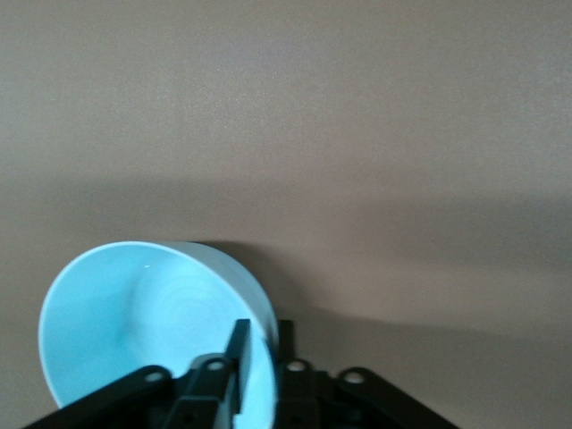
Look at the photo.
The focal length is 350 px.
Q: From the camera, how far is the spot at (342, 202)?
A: roughly 0.170 metres
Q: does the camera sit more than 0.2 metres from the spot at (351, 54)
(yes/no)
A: no
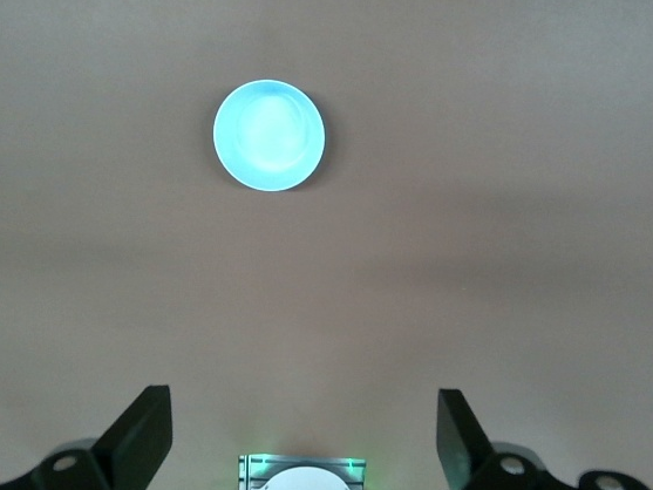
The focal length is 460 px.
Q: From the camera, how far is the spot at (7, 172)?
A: roughly 0.547 metres
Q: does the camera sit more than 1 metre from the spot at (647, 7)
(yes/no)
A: no
